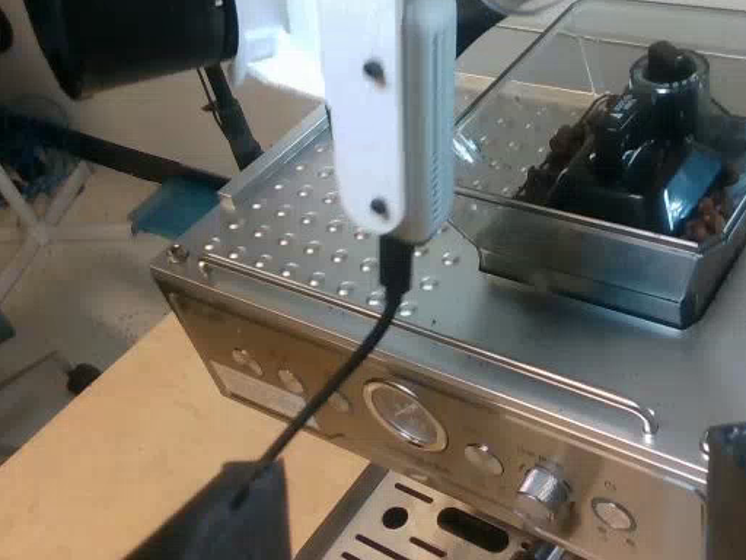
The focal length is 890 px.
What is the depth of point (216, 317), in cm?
44.4
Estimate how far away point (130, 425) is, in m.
0.834
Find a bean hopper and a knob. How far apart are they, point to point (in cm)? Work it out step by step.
Bean hopper: at (654, 269), depth ≈ 33.1 cm
Knob: at (544, 495), depth ≈ 36.3 cm
Difference in the image plane ≈ 9.9 cm
Depth difference = 36.3 - 33.1 = 3.2 cm
Total distance = sqrt(difference in the image plane^2 + depth difference^2) = sqrt(9.9^2 + 3.2^2) = 10.4 cm
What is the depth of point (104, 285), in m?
2.274
